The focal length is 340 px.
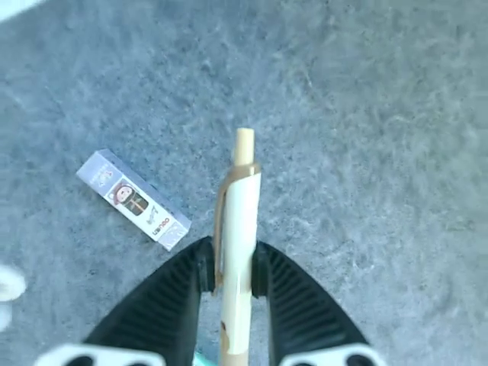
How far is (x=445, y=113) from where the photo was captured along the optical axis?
194 mm

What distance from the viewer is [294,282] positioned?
103mm

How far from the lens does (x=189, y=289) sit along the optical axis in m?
0.099

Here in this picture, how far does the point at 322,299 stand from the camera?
9.6 centimetres

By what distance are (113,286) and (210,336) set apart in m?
0.066

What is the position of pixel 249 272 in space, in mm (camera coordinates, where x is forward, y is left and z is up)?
(119, 1, -31)

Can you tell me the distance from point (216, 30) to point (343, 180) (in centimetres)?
10.7

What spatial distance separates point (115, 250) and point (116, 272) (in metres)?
0.013

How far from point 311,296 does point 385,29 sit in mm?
153

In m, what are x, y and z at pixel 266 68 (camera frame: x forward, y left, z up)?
(0.185, -0.007, 0.062)

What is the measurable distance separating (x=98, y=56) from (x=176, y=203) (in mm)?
88

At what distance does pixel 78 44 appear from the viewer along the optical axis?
7.03 inches

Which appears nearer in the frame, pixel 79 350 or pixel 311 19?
pixel 79 350

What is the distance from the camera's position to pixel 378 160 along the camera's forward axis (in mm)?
197

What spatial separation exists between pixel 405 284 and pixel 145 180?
16.7cm

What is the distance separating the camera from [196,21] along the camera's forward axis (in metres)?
0.179

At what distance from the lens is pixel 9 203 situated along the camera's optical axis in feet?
0.627

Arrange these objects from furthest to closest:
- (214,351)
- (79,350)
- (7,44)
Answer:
(214,351) → (7,44) → (79,350)

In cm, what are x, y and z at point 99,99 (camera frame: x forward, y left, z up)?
(18.4, 8.2, 4.5)

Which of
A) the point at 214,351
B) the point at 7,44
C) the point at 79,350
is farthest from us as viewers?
the point at 214,351

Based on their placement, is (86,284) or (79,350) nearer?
(79,350)

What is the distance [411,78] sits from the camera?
7.46 inches

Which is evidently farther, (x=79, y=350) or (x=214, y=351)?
(x=214, y=351)
